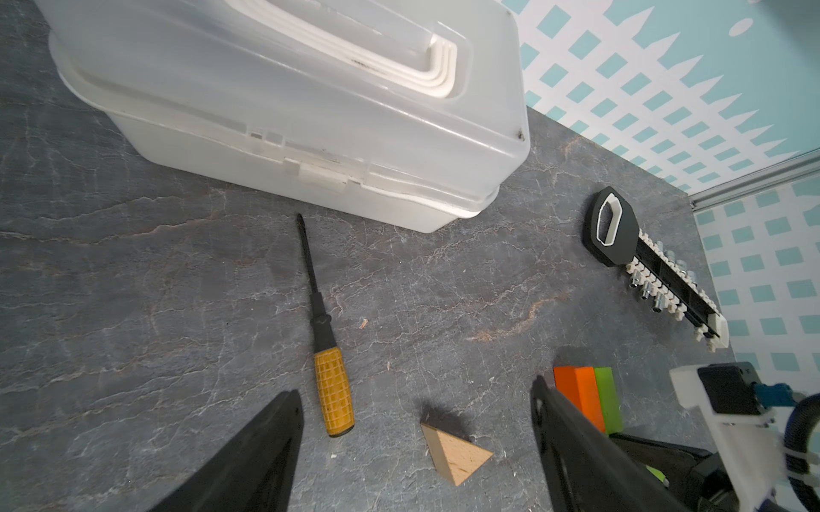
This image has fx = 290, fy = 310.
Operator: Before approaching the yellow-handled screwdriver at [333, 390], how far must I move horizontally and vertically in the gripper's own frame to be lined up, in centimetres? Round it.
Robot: Shift 6 cm left and 9 cm down.
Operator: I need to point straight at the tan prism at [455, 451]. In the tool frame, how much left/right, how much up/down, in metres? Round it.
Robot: Move 0.03 m right and 0.14 m down.
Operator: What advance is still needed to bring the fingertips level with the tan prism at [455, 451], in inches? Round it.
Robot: The tan prism at [455, 451] is 3 in ahead.
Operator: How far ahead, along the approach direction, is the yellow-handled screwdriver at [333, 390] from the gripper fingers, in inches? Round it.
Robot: 3 in more.
